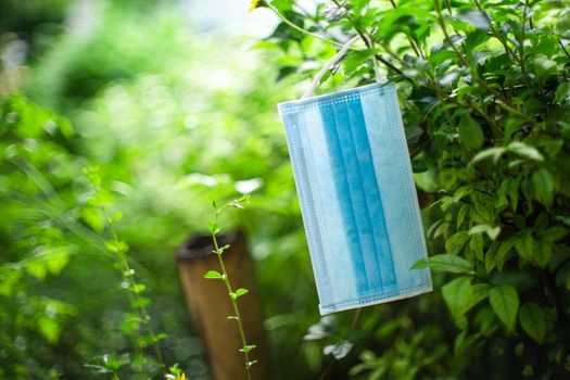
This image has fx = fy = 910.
The camera sees the hanging face mask at (355, 195) at a depth of 30 inches.
The camera sees the mask ear loop at a depth of 30 inches.
The camera sees the green leaf at (445, 264) at a depth of 28 inches.
The camera sees the spot at (431, 306) at a depth of 43 inches.
The camera sees the spot at (562, 70) at a depth of 30 inches.
The camera sees the spot at (396, 237) at a depth of 30 inches.
